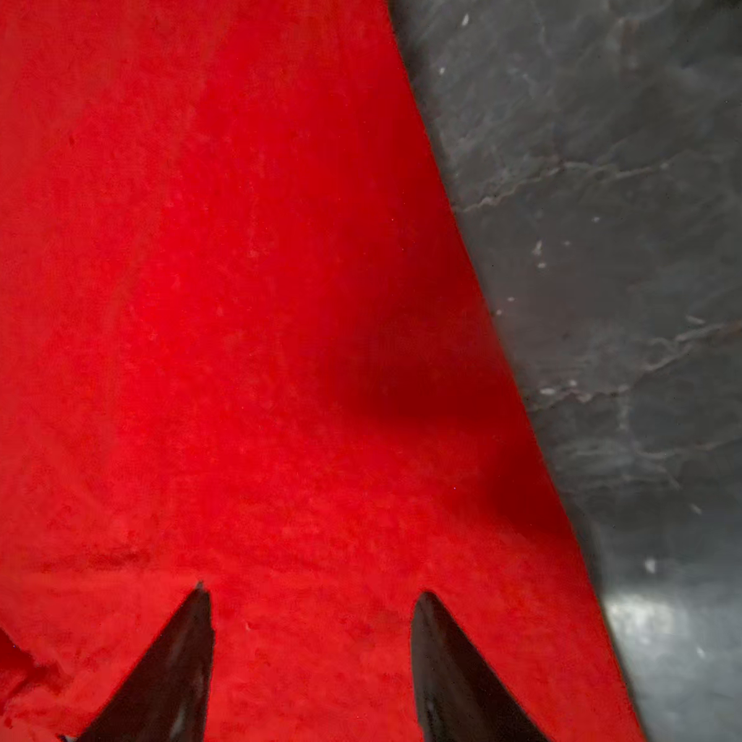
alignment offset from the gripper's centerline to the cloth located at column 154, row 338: 6.4 centimeters left / 2.1 centimeters up
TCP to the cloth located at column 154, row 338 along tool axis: 9.9 centimeters
